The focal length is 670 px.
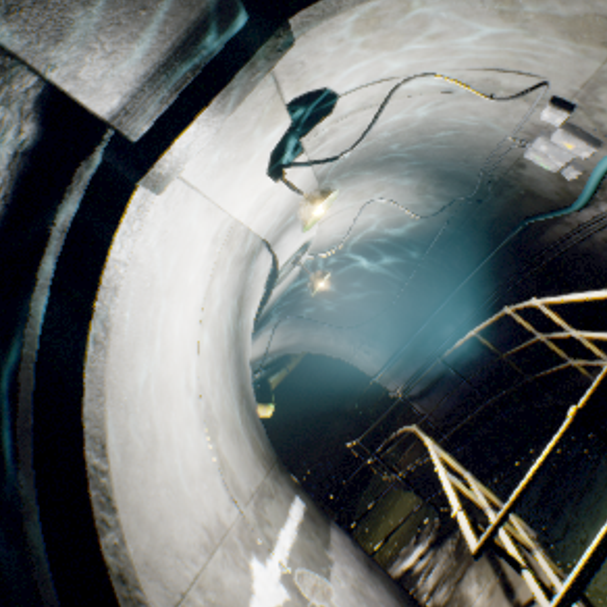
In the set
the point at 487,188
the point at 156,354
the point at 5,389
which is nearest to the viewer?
the point at 5,389

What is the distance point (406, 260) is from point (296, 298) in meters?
2.07

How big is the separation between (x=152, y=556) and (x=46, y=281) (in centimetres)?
179

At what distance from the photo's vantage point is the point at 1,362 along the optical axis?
2864 mm

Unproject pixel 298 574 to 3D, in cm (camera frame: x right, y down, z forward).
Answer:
(-1, 210, 591)

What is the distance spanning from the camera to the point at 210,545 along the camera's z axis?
4931 mm

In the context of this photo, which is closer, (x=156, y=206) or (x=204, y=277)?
(x=156, y=206)

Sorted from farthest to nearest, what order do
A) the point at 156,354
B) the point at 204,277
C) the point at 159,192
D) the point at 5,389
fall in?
the point at 204,277, the point at 156,354, the point at 159,192, the point at 5,389

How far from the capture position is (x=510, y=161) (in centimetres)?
743

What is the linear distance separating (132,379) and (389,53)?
2.84 metres

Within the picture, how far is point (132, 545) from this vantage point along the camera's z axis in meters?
3.91

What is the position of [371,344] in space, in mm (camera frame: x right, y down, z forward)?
(1344, 691, 13212)

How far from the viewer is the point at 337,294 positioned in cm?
1223

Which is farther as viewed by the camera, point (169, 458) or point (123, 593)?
point (169, 458)

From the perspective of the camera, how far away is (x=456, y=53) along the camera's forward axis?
4.80 m

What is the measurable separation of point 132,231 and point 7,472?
3.67 feet

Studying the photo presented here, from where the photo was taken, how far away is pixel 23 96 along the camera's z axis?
7.79 feet

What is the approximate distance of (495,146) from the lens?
23.5ft

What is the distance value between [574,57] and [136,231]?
3364 millimetres

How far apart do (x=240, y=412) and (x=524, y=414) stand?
510cm

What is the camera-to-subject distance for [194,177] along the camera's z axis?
402 cm

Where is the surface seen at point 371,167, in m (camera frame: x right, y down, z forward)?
(0.84, -1.70, 8.03)

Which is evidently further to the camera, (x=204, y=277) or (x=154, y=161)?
(x=204, y=277)
